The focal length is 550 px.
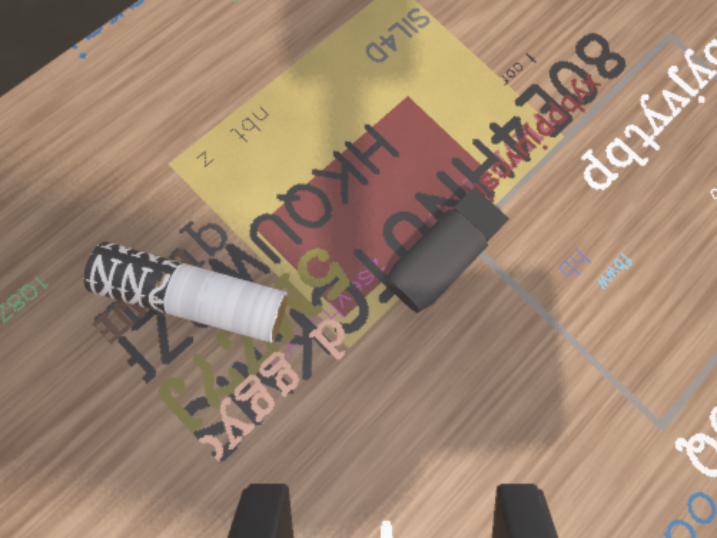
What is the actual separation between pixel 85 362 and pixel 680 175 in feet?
0.794

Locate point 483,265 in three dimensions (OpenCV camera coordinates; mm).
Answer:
(48, -1, 211)

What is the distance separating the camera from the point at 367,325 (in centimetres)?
20.3

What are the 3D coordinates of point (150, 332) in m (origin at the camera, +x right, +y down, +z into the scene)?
(-0.074, 0.023, 0.200)

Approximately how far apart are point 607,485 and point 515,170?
0.124 m

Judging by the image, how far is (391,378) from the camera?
19.9 cm

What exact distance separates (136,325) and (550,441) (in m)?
0.154

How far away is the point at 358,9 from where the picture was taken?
236mm

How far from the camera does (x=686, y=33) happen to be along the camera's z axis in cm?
24.1

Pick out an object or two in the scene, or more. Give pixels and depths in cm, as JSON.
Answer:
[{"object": "plug", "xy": [445, 251], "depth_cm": 19.6}, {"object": "battery", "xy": [185, 291], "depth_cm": 18.5}]

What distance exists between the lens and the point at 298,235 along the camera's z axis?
0.211m

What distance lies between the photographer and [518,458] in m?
0.194

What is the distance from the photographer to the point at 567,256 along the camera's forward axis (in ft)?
0.699

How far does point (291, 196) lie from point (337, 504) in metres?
0.113

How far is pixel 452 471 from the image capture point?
19.2 cm
